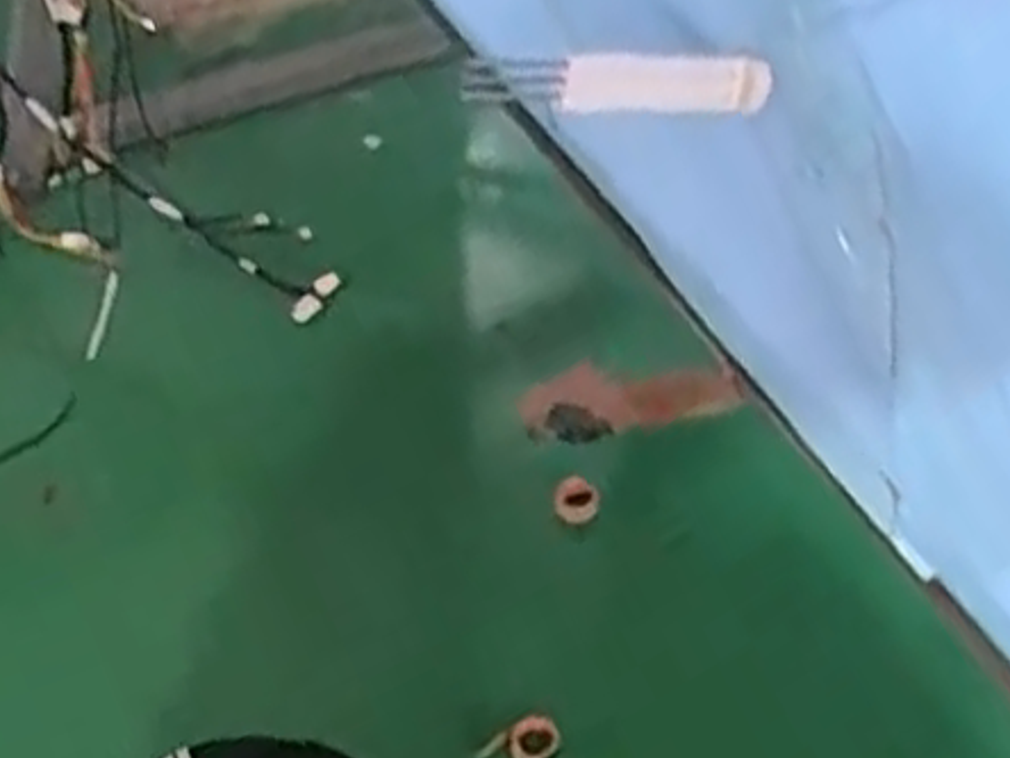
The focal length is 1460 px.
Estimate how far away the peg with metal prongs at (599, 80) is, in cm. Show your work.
Endpoints: (462, 82), (773, 86)
Real size ≈ 12.1 cm
Apparent size = sqrt((773 - 462)^2 + (86 - 82)^2) = 311 px
Depth = focal length * real size / apparent size = 1460 * 12.1 / 311 = 56.8 cm
